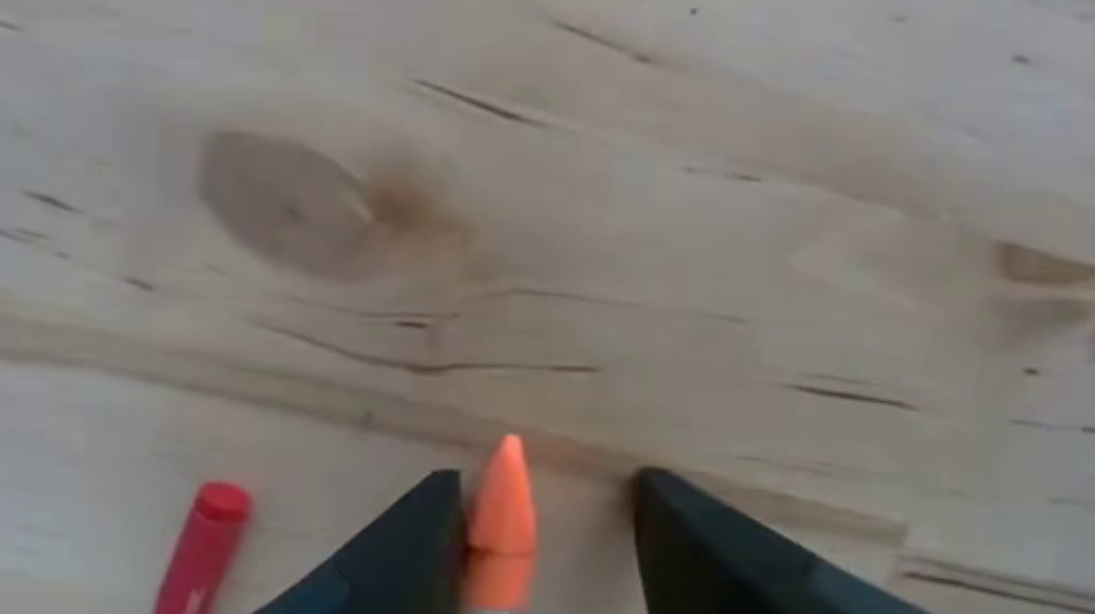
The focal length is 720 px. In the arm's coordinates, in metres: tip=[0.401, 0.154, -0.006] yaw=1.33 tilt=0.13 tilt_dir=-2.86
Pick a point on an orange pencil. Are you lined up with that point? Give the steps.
Orange pencil: at (492, 597)
Going straight down, the gripper lands at: (558, 498)
Offset right in the image ≈ -0.009 m
Offset up in the image ≈ -0.013 m
Image right, in the arm's axes = (cos(yaw), sin(yaw)) = (cos(1.33), sin(1.33)) = (0.238, 0.971)
Image up, in the arm's axes = (-sin(yaw), cos(yaw)) = (-0.971, 0.238)
Move = offset right * image right + offset up * image up = -0.009 * (0.238, 0.971) + (-0.013) * (-0.971, 0.238) = (0.010, -0.012) m
Target = tip + move = (0.401, 0.154) + (0.010, -0.012) = (0.411, 0.142) m
Distance to move = sqrt(0.010^2 + (-0.012)^2) = 0.016 m
Lined up (within 0.02 m)? 0.016 < 0.02, so yes
